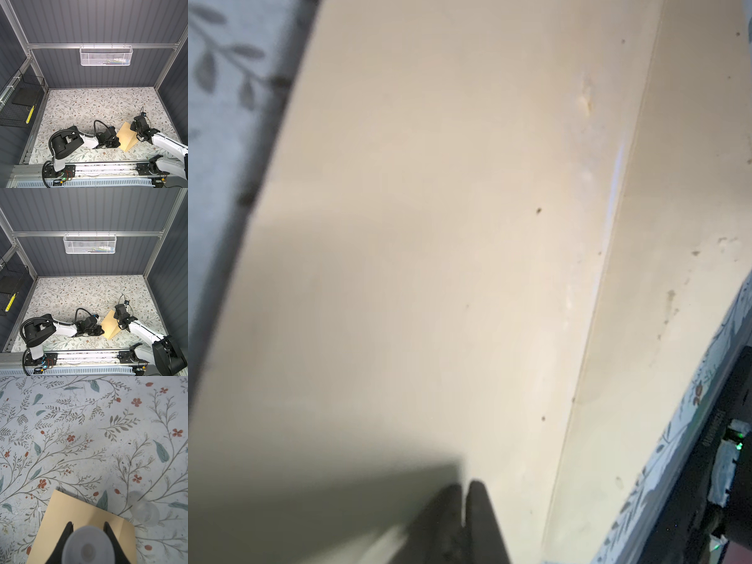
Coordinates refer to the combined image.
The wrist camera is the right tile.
### what depth is the tan paper at (447, 218) at
(in centimetres) Format: JSON
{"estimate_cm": 7.8}

### Depth of the surface at (464, 499) from the viewer in centimetres? Format: JSON
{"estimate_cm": 9.1}

### I'd like the distance from the camera to the surface at (727, 375). (in centimetres) Format: JSON
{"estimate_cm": 29.4}

